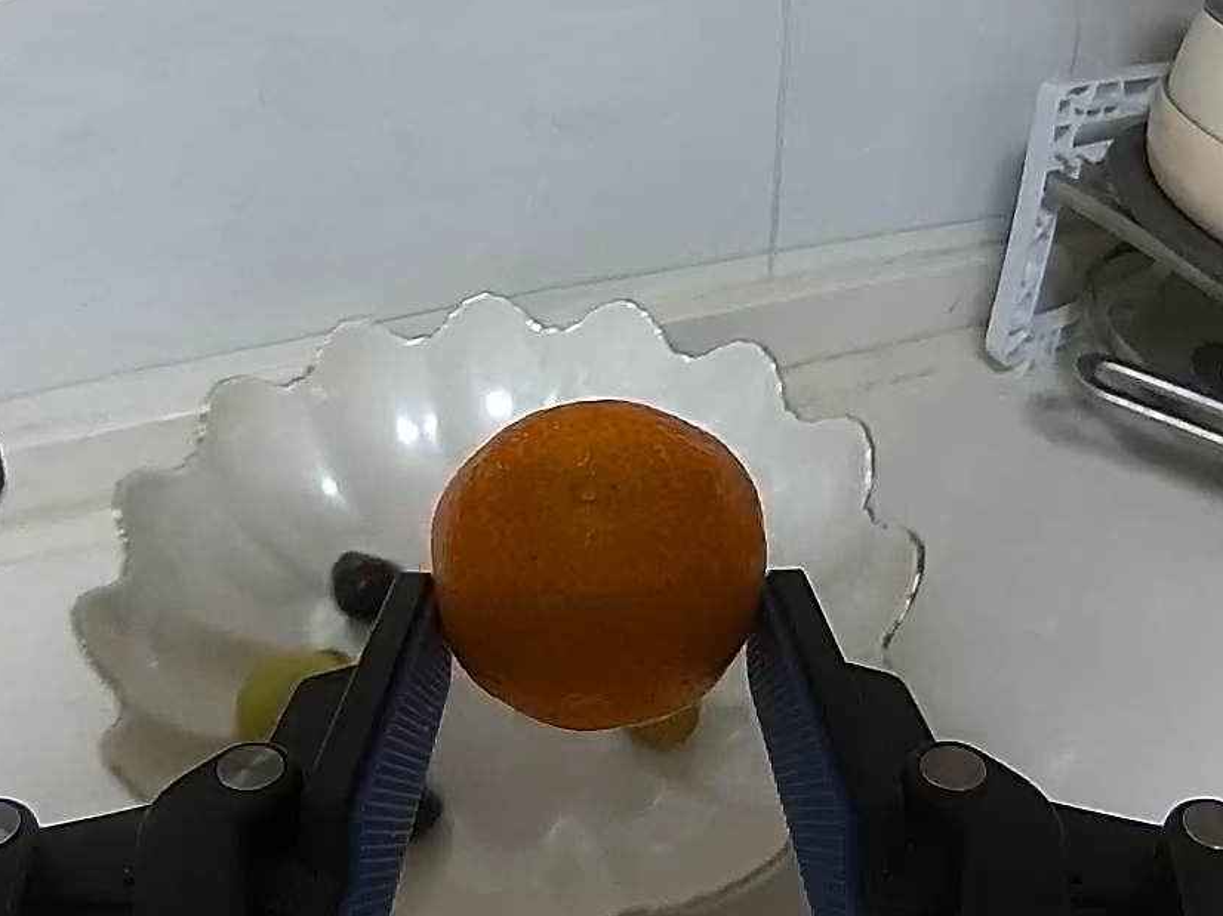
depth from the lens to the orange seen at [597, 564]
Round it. I'd estimate 11 cm.
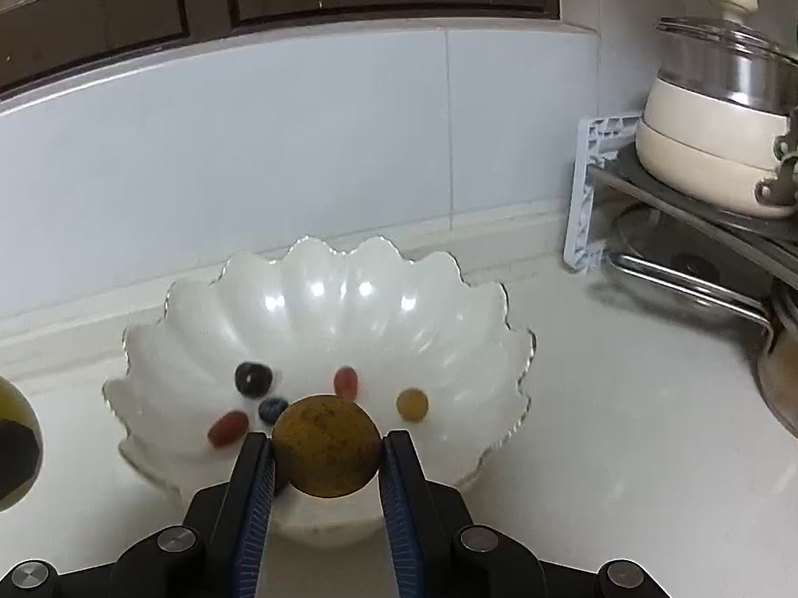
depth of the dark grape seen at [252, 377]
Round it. I'd estimate 36 cm.
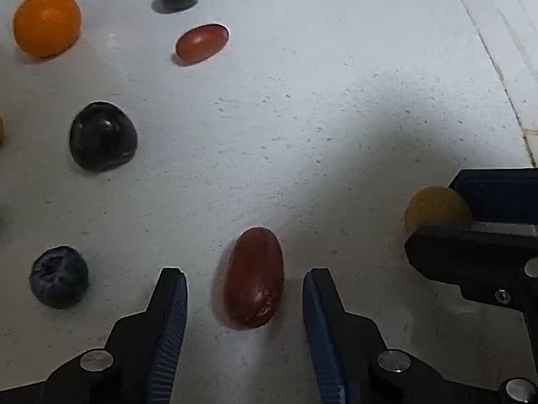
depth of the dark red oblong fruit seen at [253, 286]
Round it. I'd estimate 12 cm.
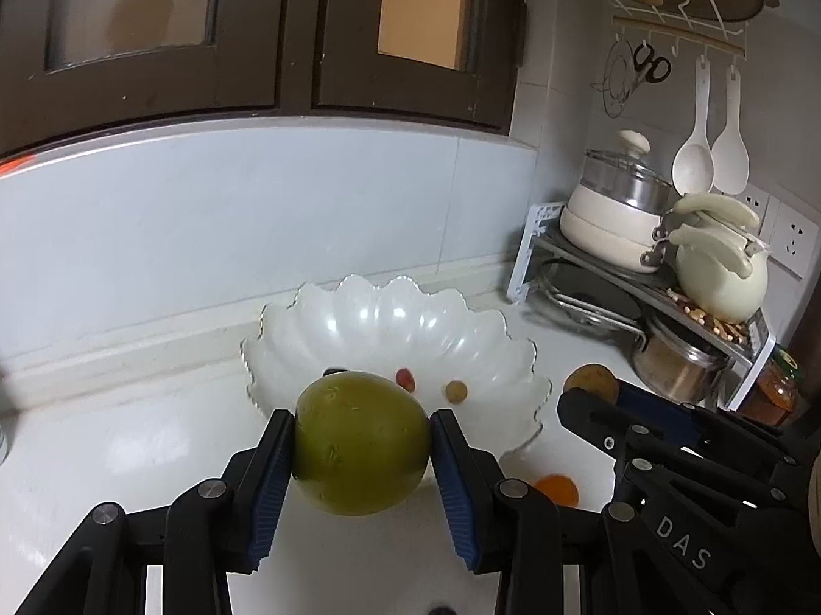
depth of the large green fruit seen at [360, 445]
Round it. I'd estimate 10 cm.
